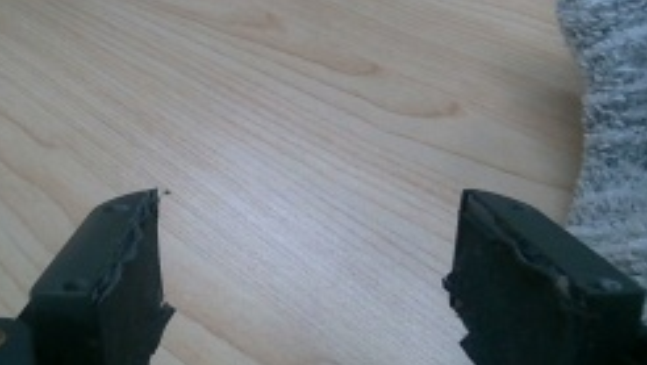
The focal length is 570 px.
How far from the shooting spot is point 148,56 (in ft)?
0.760

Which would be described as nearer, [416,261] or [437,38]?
[416,261]

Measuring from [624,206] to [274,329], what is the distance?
0.330ft

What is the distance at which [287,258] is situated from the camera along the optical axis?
0.601 feet

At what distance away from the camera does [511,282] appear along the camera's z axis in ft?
0.268

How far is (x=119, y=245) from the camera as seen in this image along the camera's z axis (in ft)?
0.244

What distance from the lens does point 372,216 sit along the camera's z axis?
0.187 meters

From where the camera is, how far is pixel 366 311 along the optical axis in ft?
0.567

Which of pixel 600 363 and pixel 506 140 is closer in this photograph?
pixel 600 363

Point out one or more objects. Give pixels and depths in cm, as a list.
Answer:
- table [103,59]: 23.4 cm

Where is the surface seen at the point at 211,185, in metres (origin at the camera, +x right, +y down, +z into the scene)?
(-0.040, 0.001, 0.199)

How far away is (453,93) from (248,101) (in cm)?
7.4

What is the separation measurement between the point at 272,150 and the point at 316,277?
0.050m

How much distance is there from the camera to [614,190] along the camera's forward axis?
6.40 inches

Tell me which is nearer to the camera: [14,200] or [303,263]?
[303,263]

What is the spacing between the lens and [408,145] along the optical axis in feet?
0.654

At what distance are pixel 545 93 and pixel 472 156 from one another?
3.5 cm

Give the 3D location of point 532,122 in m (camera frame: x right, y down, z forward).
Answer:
(0.069, -0.020, 0.199)
